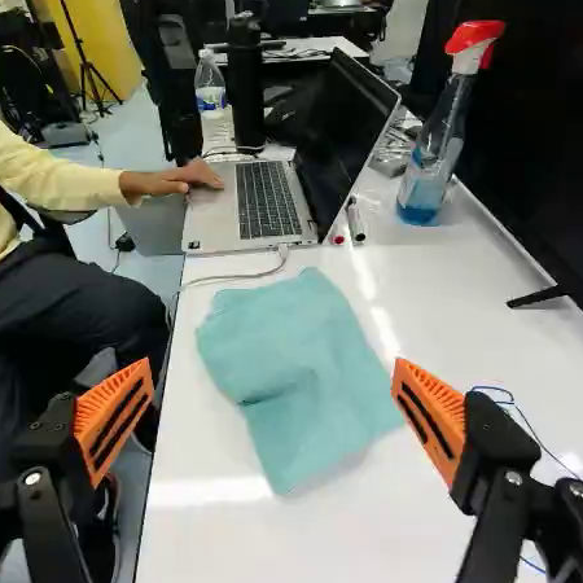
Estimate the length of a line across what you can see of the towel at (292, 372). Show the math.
Physical size ~ 16.9 cm
Endpoints: (236, 404), (363, 334)
Size in the image = sqrt((363 - 236)**2 + (404 - 334)**2) = 145 px
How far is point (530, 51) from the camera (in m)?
0.377
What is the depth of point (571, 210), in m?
0.356
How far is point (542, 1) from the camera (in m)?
0.349
